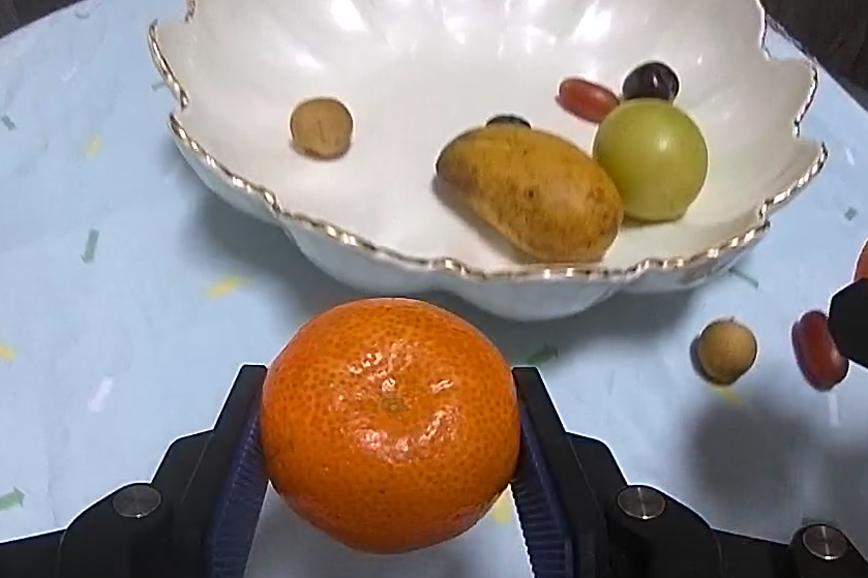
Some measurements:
Would the brown longan at (x=320, y=127) be narrow enough for fingers opened to 1 centimetre? Return a boolean.
=> false
relative to the cloth at (x=65, y=326), is the orange mandarin left or right in the picture?
=> right
Which is true of the brown longan at (x=320, y=127) compared with the orange mandarin: it is farther from the camera, or it is closer to the camera?
=> farther
Relative to where the orange mandarin is, is the cloth at (x=65, y=326) closer to the lens or farther from it?
=> farther
